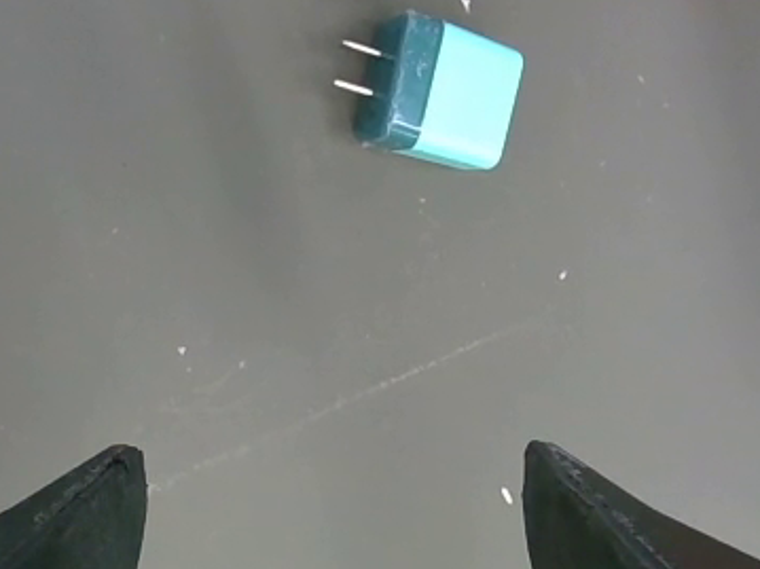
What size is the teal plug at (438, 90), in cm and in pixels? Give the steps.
True size: about 5.0 cm
Edge pixels: (366, 72), (512, 109)
Size in pixels = sqrt((512 - 366)^2 + (109 - 72)^2) = 151 px
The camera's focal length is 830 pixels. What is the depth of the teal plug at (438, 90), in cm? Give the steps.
Depth = focal length * true size / size in pixels = 830 * 5.0 / 151 = 27.5 cm
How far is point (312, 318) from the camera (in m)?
0.292
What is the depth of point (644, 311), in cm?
33.5
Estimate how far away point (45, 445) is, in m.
0.272
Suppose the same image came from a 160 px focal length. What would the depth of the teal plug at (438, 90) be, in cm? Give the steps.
Depth = focal length * true size / size in pixels = 160 * 5.0 / 151 = 5.3 cm
